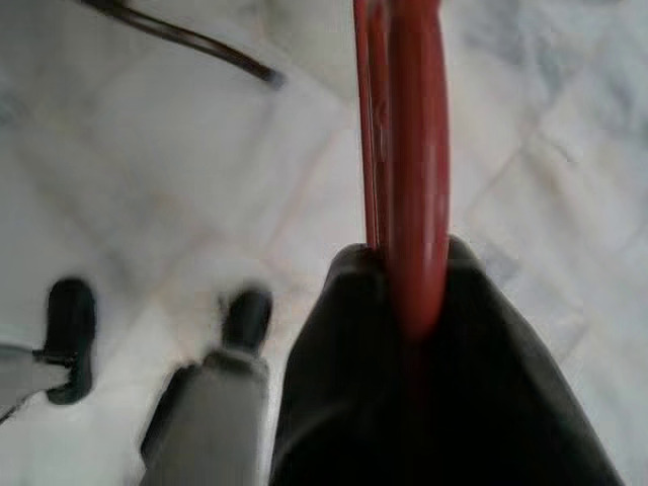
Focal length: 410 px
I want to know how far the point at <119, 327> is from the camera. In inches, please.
25.0 inches
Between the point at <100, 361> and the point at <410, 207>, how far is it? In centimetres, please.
70.2 centimetres
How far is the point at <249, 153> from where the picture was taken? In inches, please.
25.5 inches
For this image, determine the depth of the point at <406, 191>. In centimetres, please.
6.1 centimetres
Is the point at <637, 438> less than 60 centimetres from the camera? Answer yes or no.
no
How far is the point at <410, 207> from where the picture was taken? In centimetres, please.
6.1 centimetres
